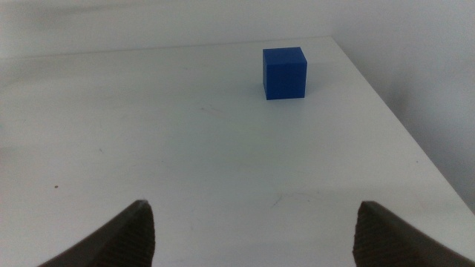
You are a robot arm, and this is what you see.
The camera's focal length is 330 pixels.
Which way, up or down in its own camera frame, should the end effector shift to point directly at the blue cube at (284, 63)?
Answer:
Up.
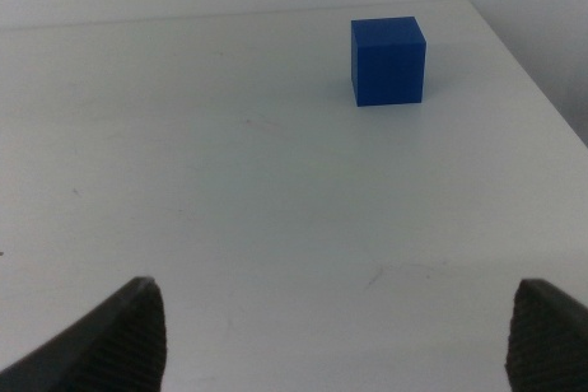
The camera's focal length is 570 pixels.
Which way, up or down in its own camera frame, should the end effector shift to point directly at the blue cube at (388, 43)?
Answer:
Up.
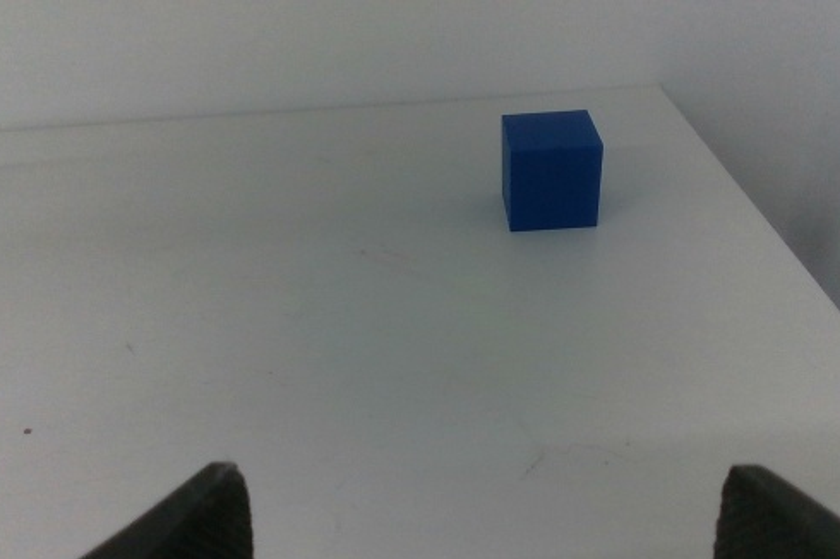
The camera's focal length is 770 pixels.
Which way, up or down in its own camera frame, should the end effector shift to point directly at the blue cube at (552, 146)?
Answer:
Up.
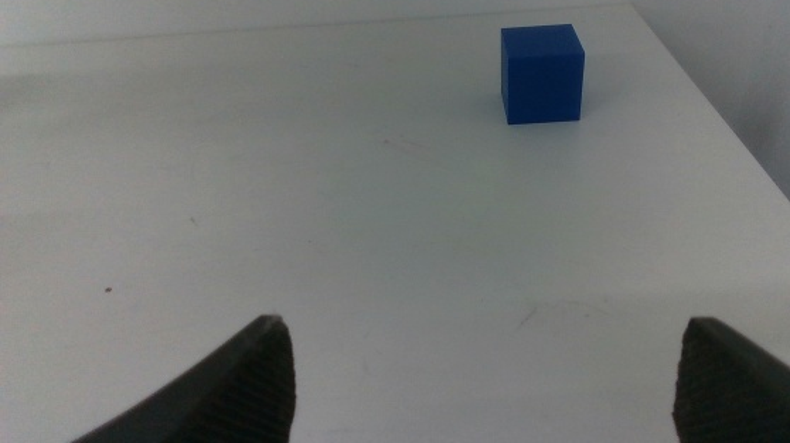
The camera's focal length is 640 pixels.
Which way, up or down in its own camera frame, should the end effector shift to point directly at the blue cube at (542, 54)?
Answer:
Up.
